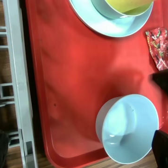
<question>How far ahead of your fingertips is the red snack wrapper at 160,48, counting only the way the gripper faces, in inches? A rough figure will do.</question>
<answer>around 10in</answer>
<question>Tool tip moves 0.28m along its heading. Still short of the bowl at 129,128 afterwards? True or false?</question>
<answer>false</answer>
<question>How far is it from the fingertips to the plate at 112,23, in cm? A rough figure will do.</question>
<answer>around 24cm</answer>
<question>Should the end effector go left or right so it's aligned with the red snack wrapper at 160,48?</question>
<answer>right</answer>
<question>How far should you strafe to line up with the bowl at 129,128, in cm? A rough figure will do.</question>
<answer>right: 10cm</answer>
